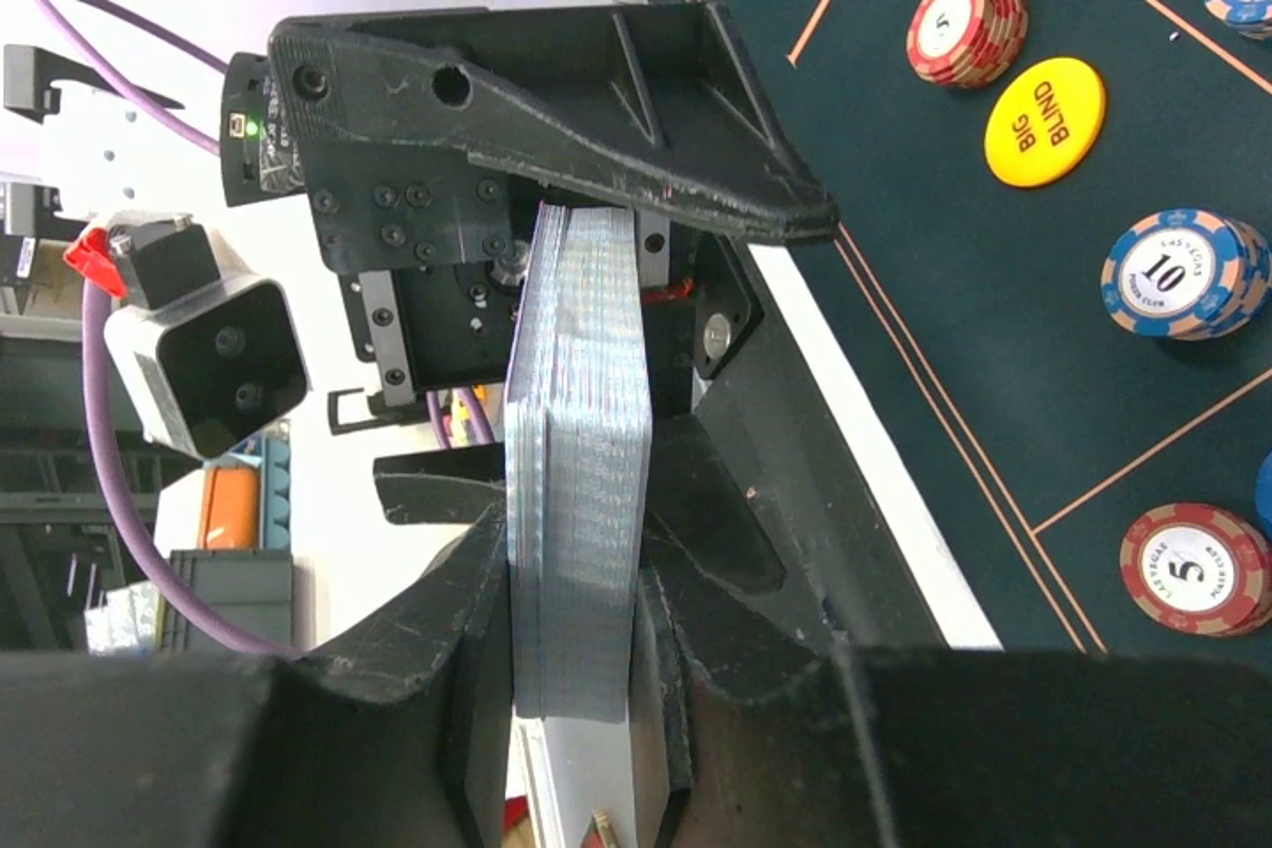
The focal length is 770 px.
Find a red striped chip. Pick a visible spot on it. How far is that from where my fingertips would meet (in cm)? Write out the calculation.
Where the fingertips would meet: pixel (572, 517), depth ≈ 14.9 cm
Red striped chip: pixel (1195, 564), depth ≈ 23.4 cm
Forward = object depth − fingertip depth = 23.4 − 14.9 = 8.5 cm
Right of the fingertips ≈ 19.1 cm
Down from the fingertips ≈ 2.6 cm
Total distance = √(forward² + right² + down²) = √(8.5² + 19.1² + 2.6²) = 21.1 cm
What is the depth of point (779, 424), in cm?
45.0
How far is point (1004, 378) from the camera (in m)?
0.317
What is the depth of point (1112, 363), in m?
0.277
